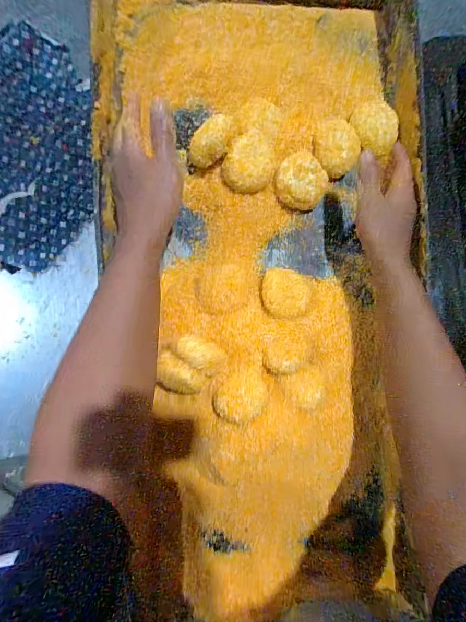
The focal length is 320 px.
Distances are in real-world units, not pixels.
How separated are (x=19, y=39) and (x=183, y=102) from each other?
198mm

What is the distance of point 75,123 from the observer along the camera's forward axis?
1.529ft

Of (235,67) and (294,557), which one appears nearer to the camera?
(294,557)

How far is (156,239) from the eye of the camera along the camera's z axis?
35.5cm

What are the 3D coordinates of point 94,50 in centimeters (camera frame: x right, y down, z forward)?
(-14.2, -27.3, 41.2)

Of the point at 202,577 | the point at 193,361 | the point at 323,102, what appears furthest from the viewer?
the point at 323,102

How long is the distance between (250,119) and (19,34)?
291 mm

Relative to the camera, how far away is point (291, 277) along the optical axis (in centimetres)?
42.8

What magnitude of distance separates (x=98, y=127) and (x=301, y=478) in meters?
0.470

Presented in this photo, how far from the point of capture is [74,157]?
1.531 feet

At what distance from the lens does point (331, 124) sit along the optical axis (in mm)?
446

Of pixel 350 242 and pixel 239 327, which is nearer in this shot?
pixel 239 327

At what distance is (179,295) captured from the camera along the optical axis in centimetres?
42.5

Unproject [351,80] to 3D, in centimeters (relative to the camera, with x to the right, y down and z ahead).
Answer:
(16.7, -30.9, 47.2)

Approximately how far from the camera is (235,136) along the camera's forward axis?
1.387 ft

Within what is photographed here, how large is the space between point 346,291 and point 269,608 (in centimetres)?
43.4

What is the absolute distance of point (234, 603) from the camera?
378 mm

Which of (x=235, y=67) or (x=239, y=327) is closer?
(x=239, y=327)

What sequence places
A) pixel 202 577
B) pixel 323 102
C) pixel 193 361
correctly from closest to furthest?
pixel 193 361 < pixel 202 577 < pixel 323 102

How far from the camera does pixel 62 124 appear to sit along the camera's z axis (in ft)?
1.529

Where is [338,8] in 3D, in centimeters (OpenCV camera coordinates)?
(15.2, -40.9, 49.2)

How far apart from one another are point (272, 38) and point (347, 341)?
409 millimetres

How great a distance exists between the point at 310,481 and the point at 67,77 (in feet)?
1.953
